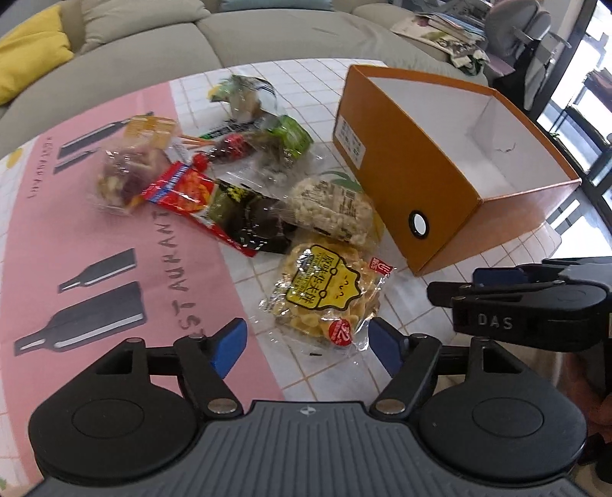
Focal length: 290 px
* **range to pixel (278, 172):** 11.6in.
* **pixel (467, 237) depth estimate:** 8.7in.
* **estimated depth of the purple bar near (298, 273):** Can't see any purple bar.
